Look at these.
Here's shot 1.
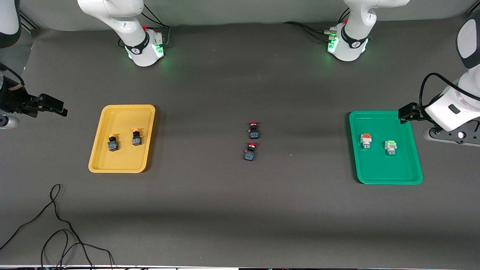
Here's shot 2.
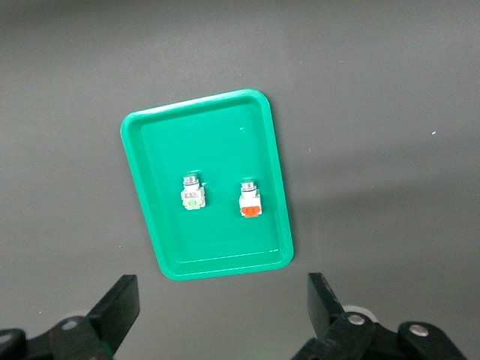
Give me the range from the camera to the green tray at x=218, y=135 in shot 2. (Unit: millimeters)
Around 518 millimeters.
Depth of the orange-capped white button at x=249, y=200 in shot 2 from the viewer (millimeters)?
Around 513 millimeters.
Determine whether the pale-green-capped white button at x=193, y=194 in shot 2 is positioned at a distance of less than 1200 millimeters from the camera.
Yes.
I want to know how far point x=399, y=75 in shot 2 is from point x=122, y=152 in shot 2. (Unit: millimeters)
Around 499 millimeters.
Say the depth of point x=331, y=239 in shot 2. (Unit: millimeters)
Around 553 millimeters.
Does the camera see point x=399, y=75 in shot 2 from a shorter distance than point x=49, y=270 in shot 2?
Yes.
